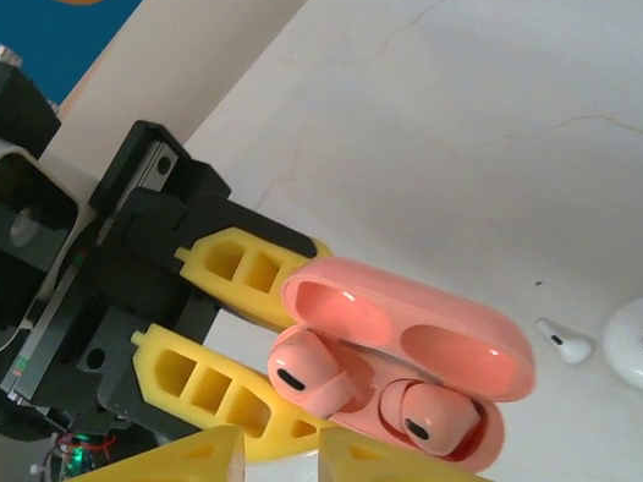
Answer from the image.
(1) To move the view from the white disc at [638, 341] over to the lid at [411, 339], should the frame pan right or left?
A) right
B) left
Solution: B) left
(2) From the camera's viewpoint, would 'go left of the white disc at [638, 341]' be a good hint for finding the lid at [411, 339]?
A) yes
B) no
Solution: A) yes
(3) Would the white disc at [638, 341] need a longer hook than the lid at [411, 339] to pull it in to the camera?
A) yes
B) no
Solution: A) yes
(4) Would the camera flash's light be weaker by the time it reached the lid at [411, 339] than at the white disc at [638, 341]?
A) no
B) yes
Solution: A) no
